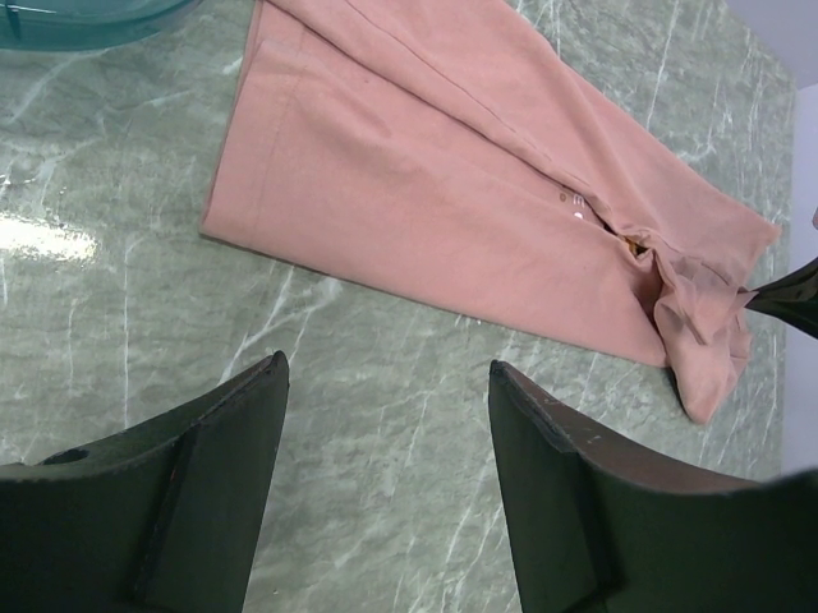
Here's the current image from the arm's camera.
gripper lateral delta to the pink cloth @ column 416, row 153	Right 9 millimetres.
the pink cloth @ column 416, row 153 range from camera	332 millimetres.
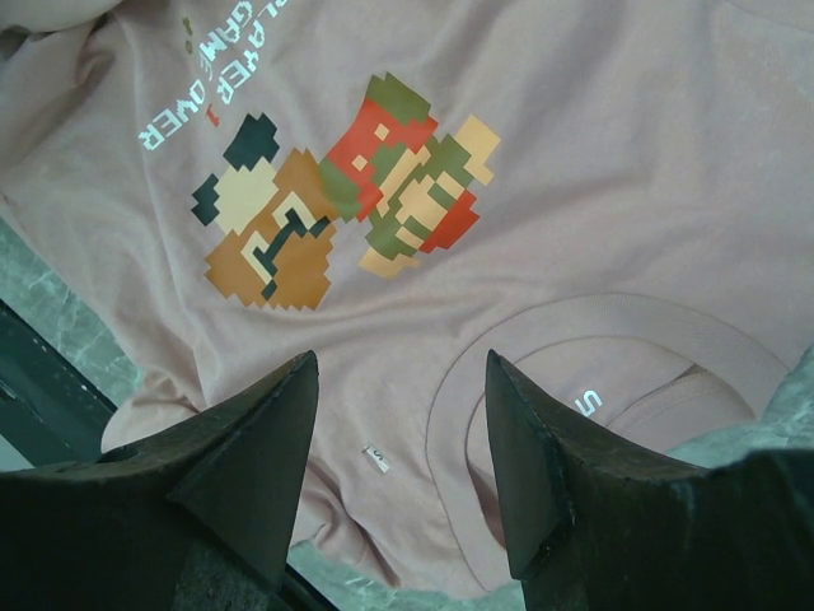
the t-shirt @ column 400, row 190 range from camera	265 millimetres.
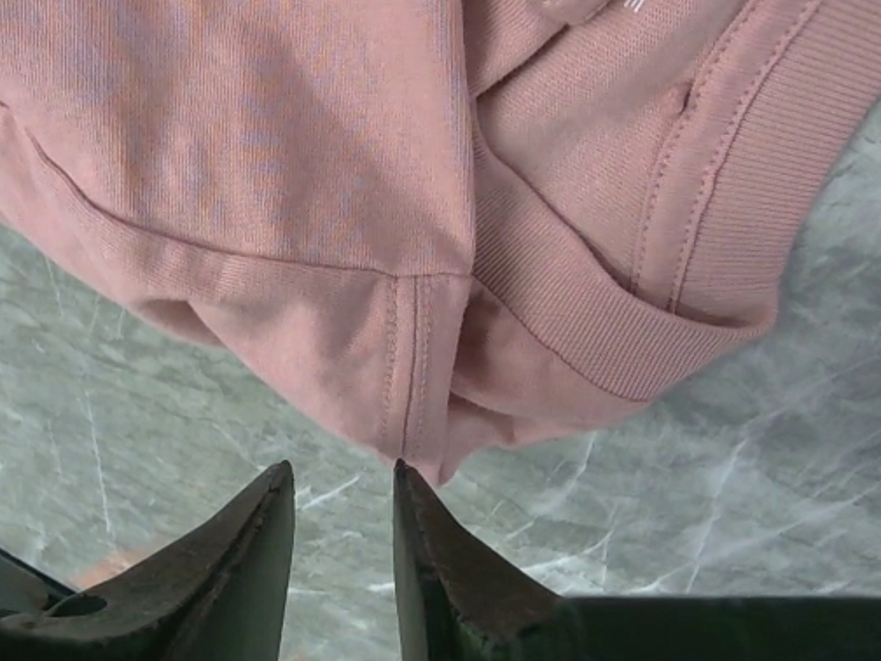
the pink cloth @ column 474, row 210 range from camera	133 millimetres.
